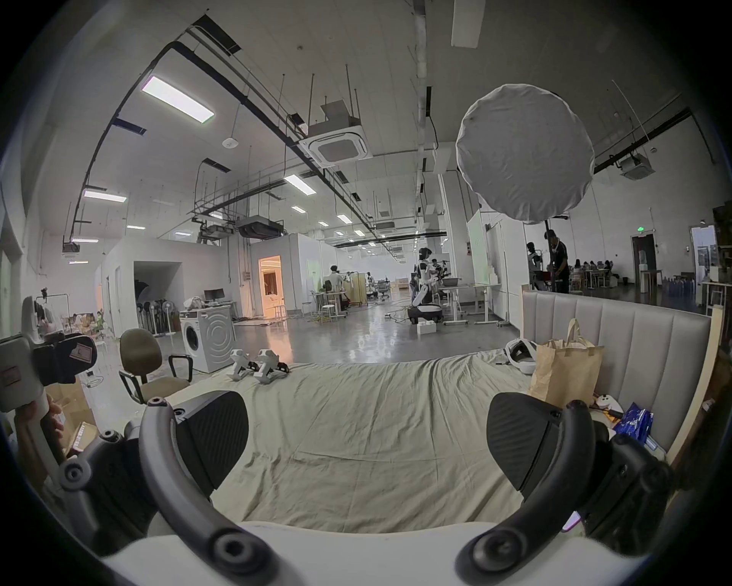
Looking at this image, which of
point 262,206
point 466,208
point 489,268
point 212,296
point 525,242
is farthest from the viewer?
point 262,206

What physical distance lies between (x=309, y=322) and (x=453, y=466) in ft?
19.672

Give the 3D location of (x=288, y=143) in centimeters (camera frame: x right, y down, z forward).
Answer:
(-140.1, -270.0, 315.2)

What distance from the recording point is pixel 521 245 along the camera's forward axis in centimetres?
237.6

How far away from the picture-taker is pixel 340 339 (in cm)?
402.0

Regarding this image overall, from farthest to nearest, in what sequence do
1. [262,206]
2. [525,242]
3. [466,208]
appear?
[262,206]
[466,208]
[525,242]

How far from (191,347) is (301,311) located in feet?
17.110

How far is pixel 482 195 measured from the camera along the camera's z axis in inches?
45.06

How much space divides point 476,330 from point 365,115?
569.9cm

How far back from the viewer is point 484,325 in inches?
141.30

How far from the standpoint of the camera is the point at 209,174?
5406 millimetres

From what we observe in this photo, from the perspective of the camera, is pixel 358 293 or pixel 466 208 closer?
pixel 466 208

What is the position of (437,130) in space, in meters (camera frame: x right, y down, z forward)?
(2.023, -4.650, 4.841)

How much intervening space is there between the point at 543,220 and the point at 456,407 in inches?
47.50

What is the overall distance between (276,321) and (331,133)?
556.0 cm

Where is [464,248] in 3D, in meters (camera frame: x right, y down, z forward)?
(2.834, -1.299, 5.789)

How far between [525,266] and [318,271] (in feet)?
23.133

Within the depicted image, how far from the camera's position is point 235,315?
718.2 cm

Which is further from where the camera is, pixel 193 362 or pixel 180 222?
pixel 180 222

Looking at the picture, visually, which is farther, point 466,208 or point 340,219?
point 340,219

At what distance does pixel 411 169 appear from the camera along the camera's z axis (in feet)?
23.287

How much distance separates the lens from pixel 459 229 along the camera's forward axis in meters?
5.837

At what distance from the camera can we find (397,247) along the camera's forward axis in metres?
7.856
